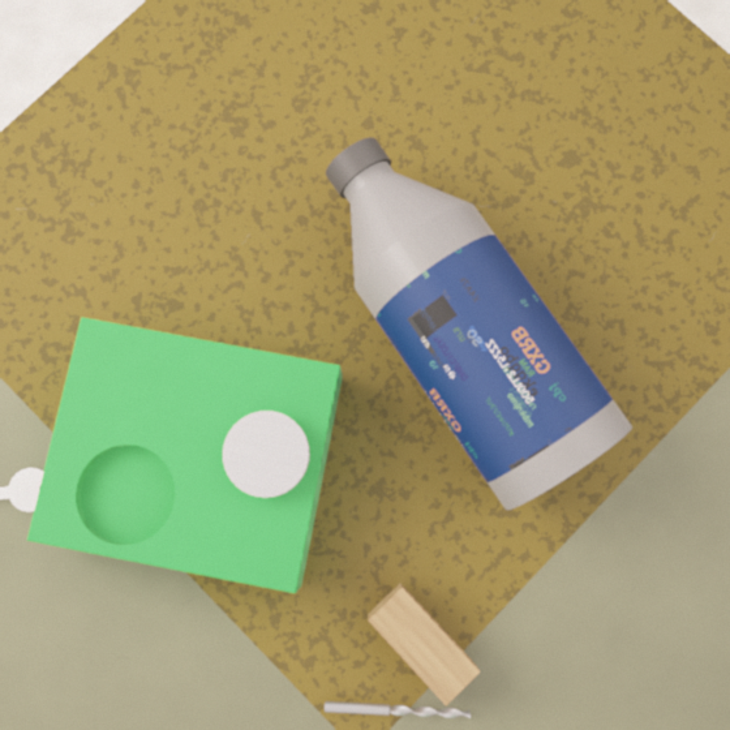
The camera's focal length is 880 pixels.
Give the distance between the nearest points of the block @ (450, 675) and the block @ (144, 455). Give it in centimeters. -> 3.5
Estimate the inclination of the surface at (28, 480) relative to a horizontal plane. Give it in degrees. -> 0
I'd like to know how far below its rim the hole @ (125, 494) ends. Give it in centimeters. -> 0.7
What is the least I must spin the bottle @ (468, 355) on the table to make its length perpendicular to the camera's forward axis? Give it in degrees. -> 56
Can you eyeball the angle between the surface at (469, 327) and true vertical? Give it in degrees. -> 78
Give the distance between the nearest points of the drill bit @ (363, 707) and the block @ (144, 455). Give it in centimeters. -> 5.5
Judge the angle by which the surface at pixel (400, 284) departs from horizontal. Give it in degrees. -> 36
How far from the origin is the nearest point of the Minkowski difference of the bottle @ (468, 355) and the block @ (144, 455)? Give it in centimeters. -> 2.6
